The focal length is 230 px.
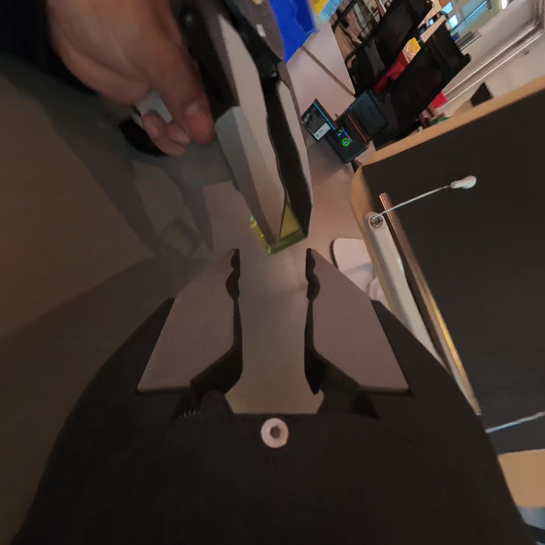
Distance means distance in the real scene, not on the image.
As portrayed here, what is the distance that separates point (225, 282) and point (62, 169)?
15.1 cm

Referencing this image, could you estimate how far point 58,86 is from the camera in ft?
0.55

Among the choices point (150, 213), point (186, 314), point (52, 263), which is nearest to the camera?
point (186, 314)

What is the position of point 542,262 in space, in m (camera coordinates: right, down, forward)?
(0.229, -0.008, 0.197)

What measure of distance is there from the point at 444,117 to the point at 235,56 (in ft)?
10.07

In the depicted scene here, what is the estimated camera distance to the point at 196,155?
13.4 centimetres

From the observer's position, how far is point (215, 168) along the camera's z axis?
0.13 m

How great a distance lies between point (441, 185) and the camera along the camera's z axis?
22.4cm

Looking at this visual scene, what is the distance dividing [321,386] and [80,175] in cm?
20.1

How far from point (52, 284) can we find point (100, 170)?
0.294 ft

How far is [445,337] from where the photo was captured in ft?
0.70

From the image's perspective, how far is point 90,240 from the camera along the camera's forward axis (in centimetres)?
15.4

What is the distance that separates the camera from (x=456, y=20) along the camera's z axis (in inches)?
181.39

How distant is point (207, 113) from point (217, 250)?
0.11m

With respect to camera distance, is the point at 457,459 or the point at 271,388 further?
the point at 271,388

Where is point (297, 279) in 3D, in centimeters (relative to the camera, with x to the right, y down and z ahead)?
(2.8, 0.8, 26.7)

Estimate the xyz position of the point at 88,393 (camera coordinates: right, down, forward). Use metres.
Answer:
(-0.047, 0.031, 0.060)

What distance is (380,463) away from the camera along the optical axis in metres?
0.04

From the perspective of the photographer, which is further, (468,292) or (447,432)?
(468,292)

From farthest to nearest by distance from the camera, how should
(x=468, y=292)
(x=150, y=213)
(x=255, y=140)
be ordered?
1. (x=468, y=292)
2. (x=150, y=213)
3. (x=255, y=140)

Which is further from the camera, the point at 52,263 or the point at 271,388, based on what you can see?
the point at 271,388

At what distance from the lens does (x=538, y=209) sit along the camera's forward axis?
20.1 cm
